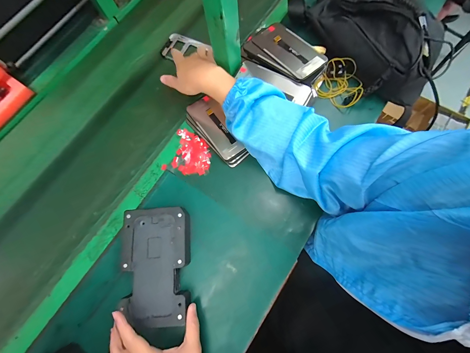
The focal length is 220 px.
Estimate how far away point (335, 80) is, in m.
0.44
